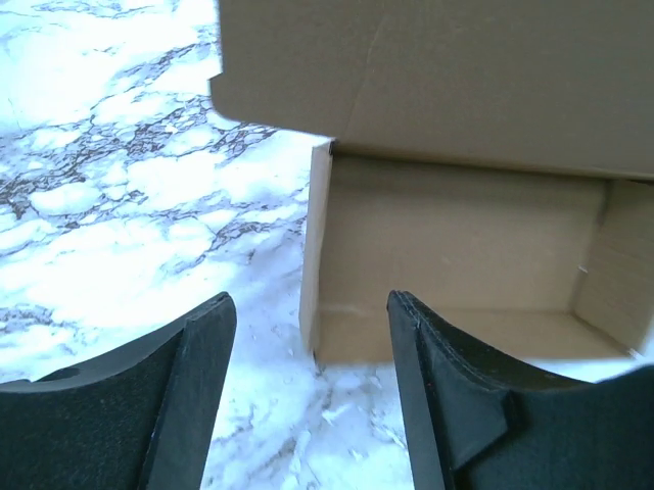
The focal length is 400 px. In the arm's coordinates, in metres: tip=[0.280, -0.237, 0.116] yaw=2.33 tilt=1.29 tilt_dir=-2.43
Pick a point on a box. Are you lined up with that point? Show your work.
Box: at (471, 189)
Where the gripper would land if lowered vertically: (289, 349)
Gap right in the image ≈ 0.089 m
Gap up in the image ≈ 0.072 m
Image right, in the arm's axes = (cos(yaw), sin(yaw)) = (cos(2.33), sin(2.33)) = (-0.688, 0.725)
Image up, in the arm's axes = (-sin(yaw), cos(yaw)) = (-0.725, -0.688)
Move = gap right * image right + gap up * image up = 0.089 * (-0.688, 0.725) + 0.072 * (-0.725, -0.688) = (-0.113, 0.015) m
New position = tip + move = (0.280, -0.237) + (-0.113, 0.015) = (0.167, -0.222) m
Length of the move = sqrt((-0.113)^2 + 0.015^2) = 0.114 m
Lined up (within 0.02 m)? 0.114 >= 0.02, so no
